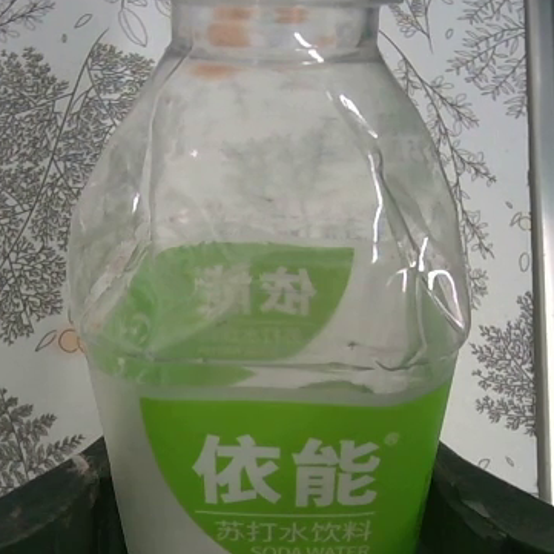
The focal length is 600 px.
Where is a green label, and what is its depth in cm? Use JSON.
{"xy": [307, 490], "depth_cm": 8.4}
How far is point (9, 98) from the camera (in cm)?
23.3
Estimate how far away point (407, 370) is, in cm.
7.8
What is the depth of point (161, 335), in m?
0.08
